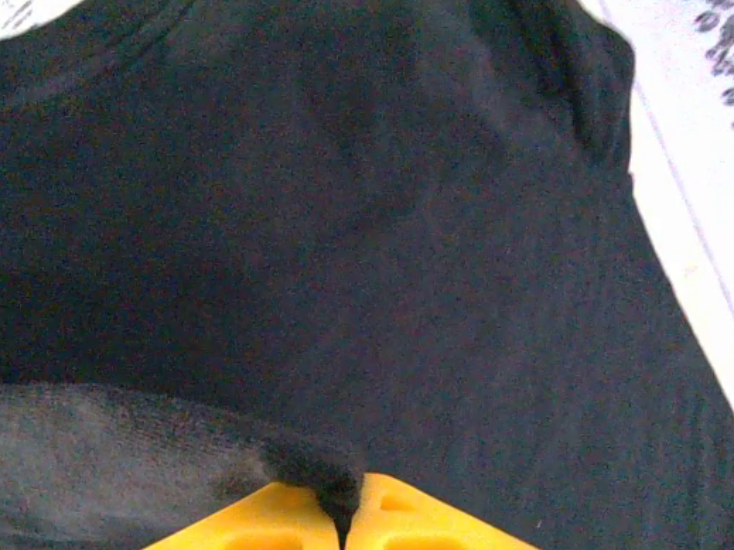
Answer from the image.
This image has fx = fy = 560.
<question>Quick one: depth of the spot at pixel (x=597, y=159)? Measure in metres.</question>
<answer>0.390 meters</answer>
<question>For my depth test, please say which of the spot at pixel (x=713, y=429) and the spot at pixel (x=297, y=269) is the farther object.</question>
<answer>the spot at pixel (x=713, y=429)</answer>
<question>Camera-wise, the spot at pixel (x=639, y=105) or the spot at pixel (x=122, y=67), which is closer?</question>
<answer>the spot at pixel (x=122, y=67)</answer>
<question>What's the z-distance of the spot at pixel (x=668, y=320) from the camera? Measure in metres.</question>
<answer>0.444 meters</answer>
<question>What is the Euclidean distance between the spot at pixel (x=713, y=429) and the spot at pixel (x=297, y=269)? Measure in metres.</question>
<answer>0.421 meters</answer>
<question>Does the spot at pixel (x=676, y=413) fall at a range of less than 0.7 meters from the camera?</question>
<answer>yep</answer>
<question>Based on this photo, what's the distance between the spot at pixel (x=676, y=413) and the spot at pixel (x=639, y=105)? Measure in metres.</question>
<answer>0.241 meters</answer>
